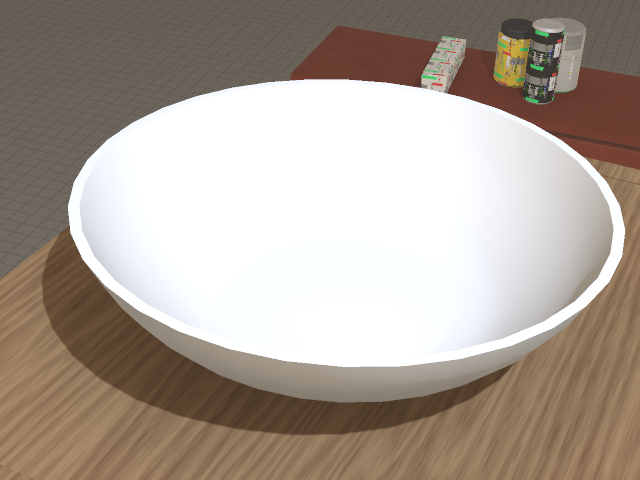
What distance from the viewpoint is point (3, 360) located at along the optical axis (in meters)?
0.307

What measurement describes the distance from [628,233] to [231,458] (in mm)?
167

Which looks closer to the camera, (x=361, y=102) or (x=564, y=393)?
(x=564, y=393)

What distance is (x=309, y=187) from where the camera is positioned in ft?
1.202

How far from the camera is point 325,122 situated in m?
0.370

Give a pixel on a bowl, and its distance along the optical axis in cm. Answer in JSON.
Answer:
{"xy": [345, 235], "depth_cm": 35.8}

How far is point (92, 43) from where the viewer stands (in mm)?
3421

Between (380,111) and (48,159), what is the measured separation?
2533 millimetres

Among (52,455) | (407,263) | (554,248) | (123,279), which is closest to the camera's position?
(52,455)

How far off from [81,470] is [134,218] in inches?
3.27

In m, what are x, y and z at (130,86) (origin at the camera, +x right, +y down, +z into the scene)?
(-0.535, -0.434, 3.173)

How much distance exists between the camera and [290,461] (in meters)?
0.278

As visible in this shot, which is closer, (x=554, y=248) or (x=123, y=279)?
(x=123, y=279)

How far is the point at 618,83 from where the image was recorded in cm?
195.7

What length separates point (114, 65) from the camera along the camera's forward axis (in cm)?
329.0

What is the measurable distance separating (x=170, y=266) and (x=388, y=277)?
0.066 m

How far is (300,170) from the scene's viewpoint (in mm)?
368

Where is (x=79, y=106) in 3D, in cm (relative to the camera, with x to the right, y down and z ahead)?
(-65.4, -36.3, 305.6)
